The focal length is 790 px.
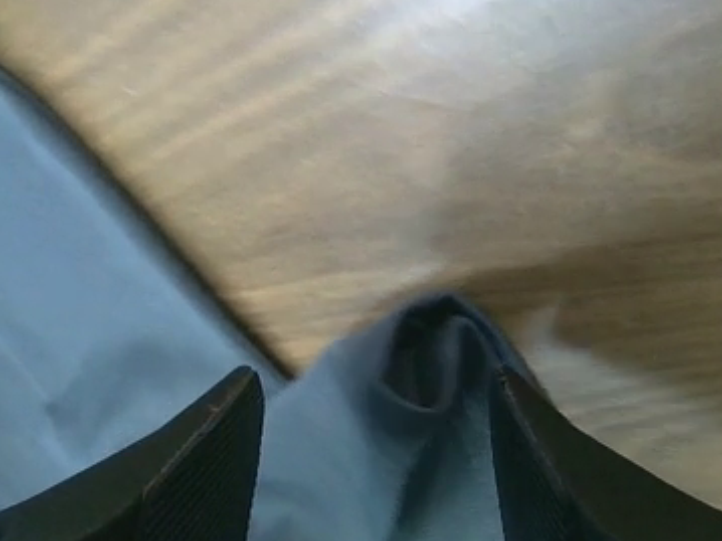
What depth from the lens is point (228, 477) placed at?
0.12m

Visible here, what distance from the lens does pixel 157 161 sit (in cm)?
20.2

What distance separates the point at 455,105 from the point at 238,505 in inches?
3.18

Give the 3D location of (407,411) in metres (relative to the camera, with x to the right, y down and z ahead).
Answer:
(0.010, 0.030, 0.166)

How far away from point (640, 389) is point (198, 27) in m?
0.12

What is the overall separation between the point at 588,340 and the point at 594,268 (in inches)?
0.62

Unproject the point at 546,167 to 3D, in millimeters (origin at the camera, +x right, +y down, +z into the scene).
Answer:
(34, -19, 143)

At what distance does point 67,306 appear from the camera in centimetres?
24.7

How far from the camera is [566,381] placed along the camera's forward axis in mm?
158

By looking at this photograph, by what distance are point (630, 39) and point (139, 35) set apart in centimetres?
11.6

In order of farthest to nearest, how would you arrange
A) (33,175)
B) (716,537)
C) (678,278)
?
(33,175) → (678,278) → (716,537)

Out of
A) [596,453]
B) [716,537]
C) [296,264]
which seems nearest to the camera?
[716,537]

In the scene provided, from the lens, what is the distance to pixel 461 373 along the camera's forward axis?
0.16 m

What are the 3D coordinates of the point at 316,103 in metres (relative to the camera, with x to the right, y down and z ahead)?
(-0.009, -0.035, 0.167)

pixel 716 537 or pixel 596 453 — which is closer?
pixel 716 537

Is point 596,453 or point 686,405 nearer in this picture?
point 596,453

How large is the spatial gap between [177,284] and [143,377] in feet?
0.14

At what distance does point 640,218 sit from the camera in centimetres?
13.6

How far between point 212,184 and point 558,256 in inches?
3.47

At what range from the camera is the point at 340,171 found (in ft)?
0.56

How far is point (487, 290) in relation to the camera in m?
0.16

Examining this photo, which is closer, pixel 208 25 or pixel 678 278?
pixel 678 278

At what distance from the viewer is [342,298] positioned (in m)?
0.18
